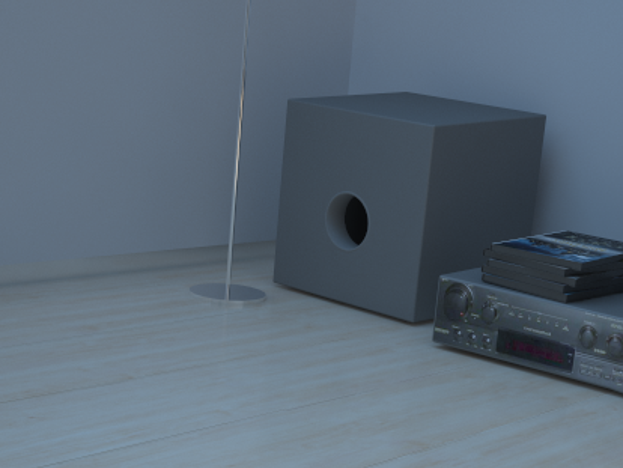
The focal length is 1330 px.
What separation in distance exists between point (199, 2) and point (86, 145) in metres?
0.42

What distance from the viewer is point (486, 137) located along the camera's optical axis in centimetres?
277

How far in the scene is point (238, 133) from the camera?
2770mm

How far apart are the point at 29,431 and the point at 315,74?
1.60m

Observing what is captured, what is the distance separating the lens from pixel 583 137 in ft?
9.63

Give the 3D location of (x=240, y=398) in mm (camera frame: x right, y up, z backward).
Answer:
(-113, -260, -2126)

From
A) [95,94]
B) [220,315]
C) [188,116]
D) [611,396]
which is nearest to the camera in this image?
[611,396]

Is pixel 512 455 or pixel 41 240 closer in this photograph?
pixel 512 455

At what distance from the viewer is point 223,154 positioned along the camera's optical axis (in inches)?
123

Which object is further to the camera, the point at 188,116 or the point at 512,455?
the point at 188,116

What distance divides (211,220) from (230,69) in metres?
0.34

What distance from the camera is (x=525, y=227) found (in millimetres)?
2941

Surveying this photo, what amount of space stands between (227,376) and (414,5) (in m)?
1.32

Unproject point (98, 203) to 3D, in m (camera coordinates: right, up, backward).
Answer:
(-0.44, 0.06, -2.89)

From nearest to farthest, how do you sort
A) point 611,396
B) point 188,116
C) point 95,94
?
1. point 611,396
2. point 95,94
3. point 188,116

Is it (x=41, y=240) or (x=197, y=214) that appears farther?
(x=197, y=214)

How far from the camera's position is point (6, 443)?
1836 millimetres

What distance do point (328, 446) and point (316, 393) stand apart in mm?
261

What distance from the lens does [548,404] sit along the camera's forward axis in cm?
223

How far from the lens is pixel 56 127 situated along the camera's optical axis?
277 cm

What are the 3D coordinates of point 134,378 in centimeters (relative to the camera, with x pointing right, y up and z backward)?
(-28, -23, -218)

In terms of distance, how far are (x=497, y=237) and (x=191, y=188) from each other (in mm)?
704

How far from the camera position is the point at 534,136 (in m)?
2.90
